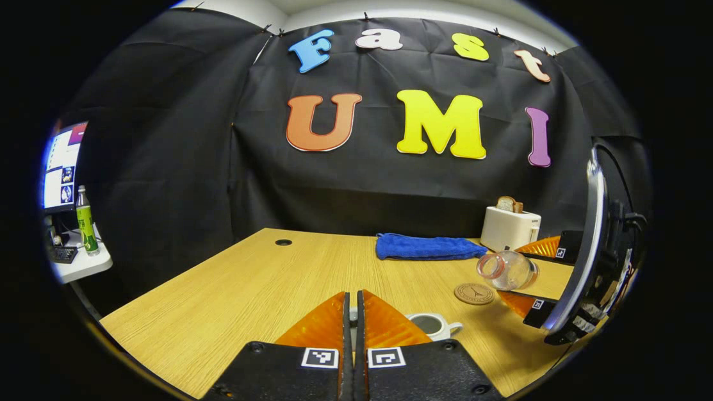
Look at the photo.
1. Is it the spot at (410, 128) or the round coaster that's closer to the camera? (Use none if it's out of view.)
round coaster
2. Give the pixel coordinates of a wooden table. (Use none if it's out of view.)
(236, 294)
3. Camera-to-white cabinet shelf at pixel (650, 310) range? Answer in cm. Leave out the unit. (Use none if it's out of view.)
none
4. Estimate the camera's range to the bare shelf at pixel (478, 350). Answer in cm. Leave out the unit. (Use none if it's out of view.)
none
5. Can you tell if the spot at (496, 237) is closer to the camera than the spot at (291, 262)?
nope
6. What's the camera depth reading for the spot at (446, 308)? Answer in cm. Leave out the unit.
28.0
